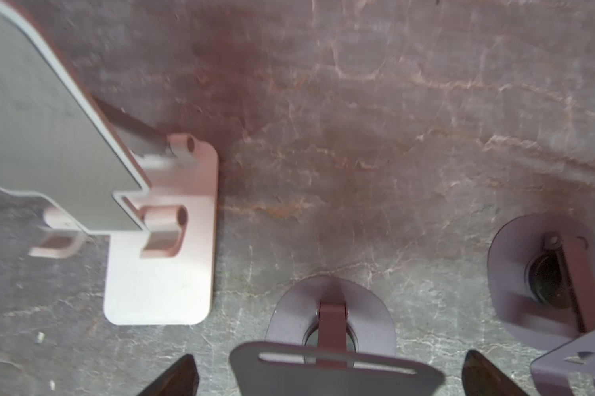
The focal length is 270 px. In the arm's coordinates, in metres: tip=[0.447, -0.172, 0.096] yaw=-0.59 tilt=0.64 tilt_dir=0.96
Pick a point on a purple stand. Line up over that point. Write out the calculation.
Purple stand: pixel (335, 394)
Spot straight below the gripper: (330, 365)
Gap right in the picture ≈ 0.002 m
Gap up in the picture ≈ -0.002 m
Picture right, in the arm's axes = (cos(yaw), sin(yaw)) = (cos(-0.59), sin(-0.59)) = (0.831, -0.556)
Picture up, in the arm's axes = (-sin(yaw), cos(yaw)) = (0.556, 0.831)
Move = gap right · picture right + gap up · picture up = 0.002 · (0.831, -0.556) + (-0.002) · (0.556, 0.831) = (0.001, -0.003) m
Goal = tip + move = (0.447, -0.172) + (0.001, -0.003) = (0.448, -0.175) m
Length of the move = √(0.001² + (-0.003)²) = 0.003 m
Lined up before moving (within 0.02 m)? 0.003 < 0.02, so yes
